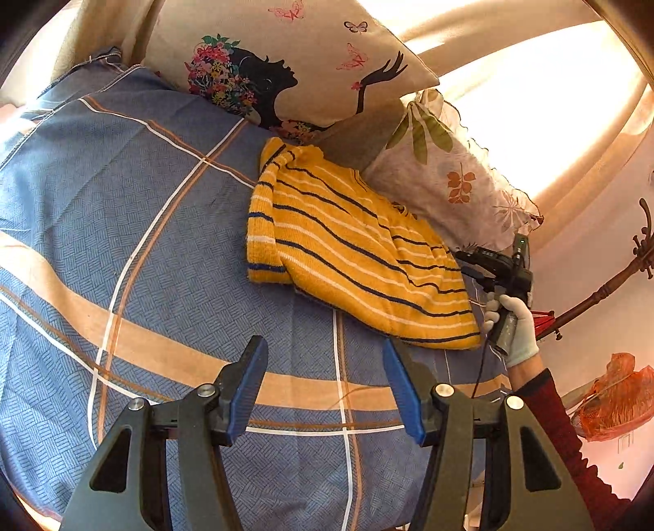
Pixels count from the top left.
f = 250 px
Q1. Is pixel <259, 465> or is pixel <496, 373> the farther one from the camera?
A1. pixel <496, 373>

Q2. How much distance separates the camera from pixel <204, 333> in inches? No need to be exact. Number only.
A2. 6

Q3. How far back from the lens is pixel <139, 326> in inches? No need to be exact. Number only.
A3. 5

